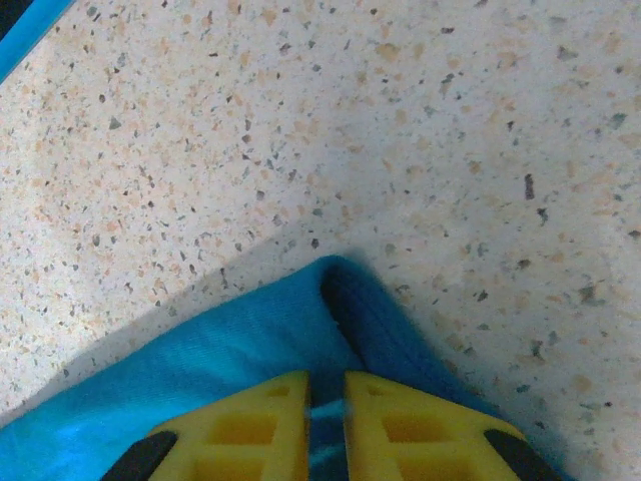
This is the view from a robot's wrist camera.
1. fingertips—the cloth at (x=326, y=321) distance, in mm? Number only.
17
